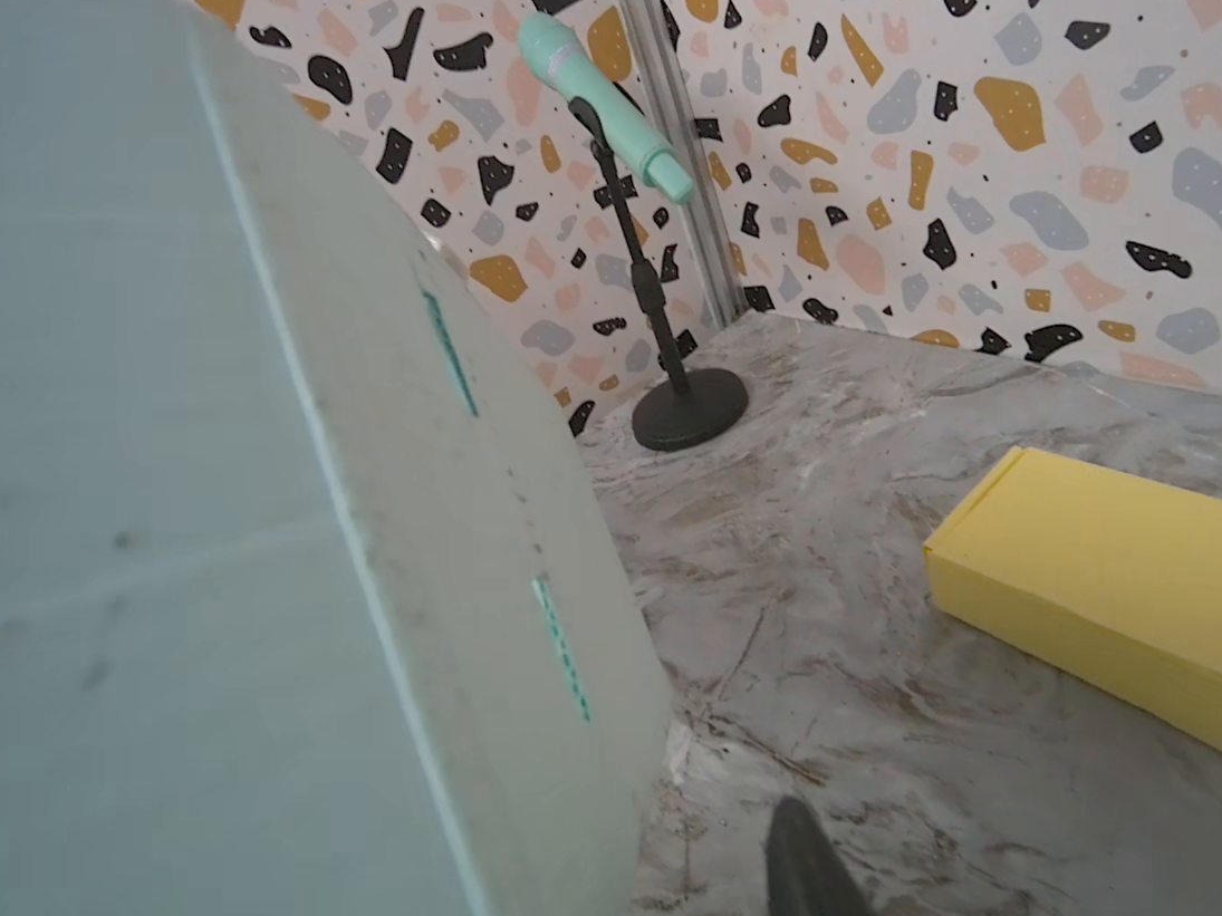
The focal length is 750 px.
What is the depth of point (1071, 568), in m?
0.379
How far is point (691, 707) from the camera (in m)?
0.445
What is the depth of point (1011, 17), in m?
0.525
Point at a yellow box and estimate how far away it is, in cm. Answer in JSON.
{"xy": [1146, 585], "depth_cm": 35.7}
